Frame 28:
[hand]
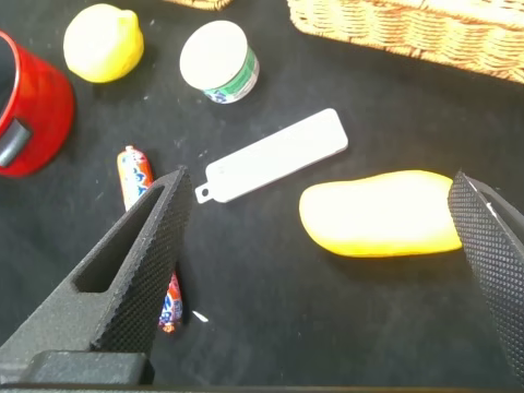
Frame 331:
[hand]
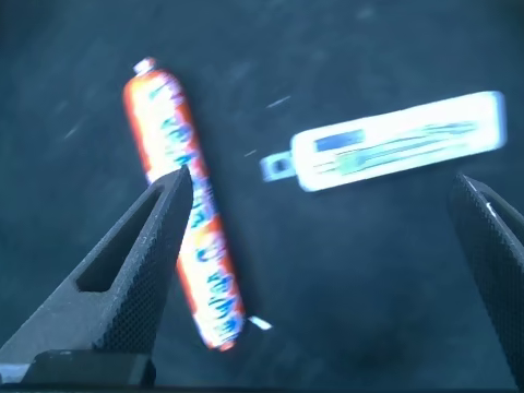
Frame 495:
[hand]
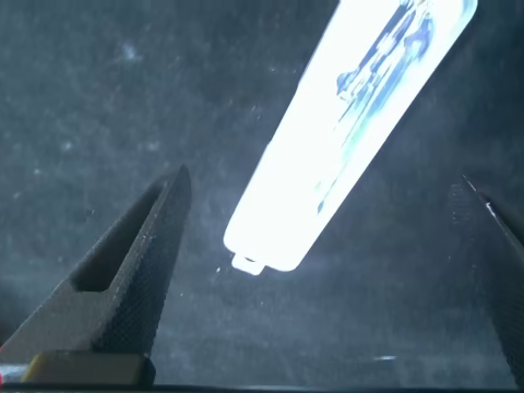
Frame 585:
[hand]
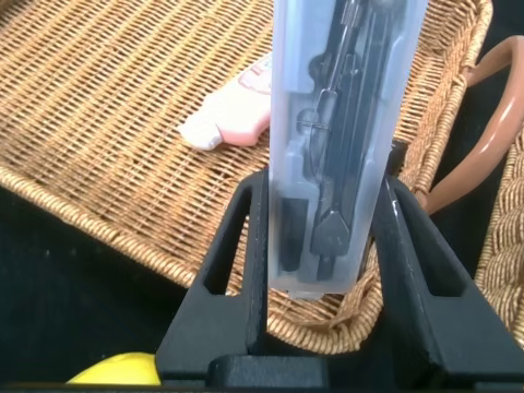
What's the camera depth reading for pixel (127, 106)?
About 0.299 meters.
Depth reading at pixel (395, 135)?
It's roughly 0.282 meters from the lens.
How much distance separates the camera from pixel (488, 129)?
About 0.156 meters.
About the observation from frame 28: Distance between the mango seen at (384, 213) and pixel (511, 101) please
Just about 0.135 meters.
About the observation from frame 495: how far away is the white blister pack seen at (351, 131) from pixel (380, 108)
~0.013 meters
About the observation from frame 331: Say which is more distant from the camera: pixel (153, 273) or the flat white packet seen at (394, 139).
That's the flat white packet seen at (394, 139).
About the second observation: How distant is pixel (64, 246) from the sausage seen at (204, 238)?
It comes to 0.096 meters.
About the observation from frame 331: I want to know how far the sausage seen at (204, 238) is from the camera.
That's 0.207 meters.
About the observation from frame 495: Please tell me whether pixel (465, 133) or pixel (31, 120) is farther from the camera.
Pixel (31, 120) is more distant.
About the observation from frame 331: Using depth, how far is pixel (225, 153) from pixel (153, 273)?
The distance is about 0.133 meters.
